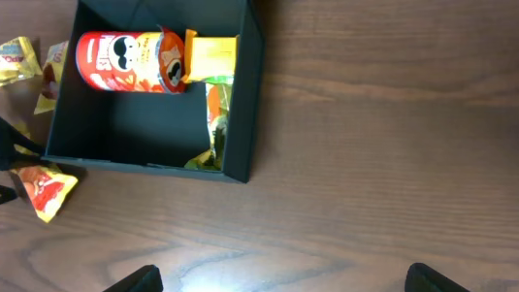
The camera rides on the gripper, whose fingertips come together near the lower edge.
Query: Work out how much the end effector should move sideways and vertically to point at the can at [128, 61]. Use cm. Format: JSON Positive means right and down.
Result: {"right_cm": -16.1, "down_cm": -4.1}
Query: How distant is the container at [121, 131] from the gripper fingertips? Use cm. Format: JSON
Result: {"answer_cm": 37.2}
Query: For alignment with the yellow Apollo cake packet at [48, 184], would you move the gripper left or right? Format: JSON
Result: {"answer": "left"}
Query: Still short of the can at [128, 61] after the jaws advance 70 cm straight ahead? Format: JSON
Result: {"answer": false}
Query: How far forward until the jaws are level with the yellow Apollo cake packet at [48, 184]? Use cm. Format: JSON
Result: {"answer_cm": 25.9}
